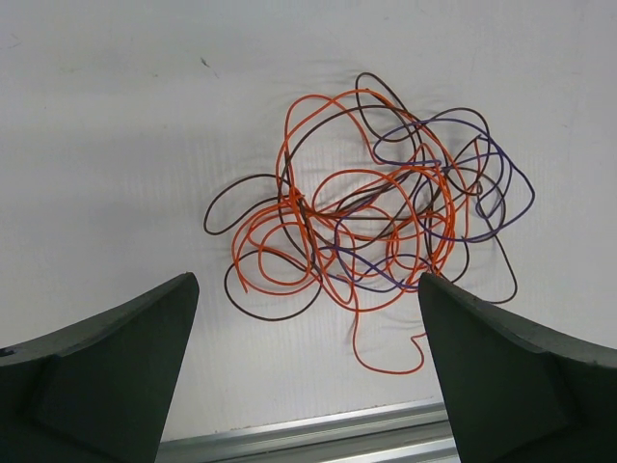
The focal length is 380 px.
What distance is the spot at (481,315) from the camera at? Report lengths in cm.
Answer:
9.5 cm.
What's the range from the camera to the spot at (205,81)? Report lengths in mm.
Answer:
Its depth is about 255 mm.
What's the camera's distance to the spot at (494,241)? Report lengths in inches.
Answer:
It's about 12.0 in away.
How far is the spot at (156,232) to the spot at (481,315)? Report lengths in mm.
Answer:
They're about 224 mm apart.
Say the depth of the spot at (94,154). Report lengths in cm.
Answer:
It's about 25.1 cm away.
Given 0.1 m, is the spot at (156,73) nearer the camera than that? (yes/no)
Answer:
no
